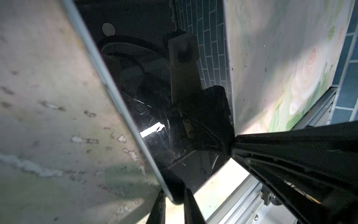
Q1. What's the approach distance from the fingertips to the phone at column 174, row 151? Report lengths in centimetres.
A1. about 0.9 centimetres

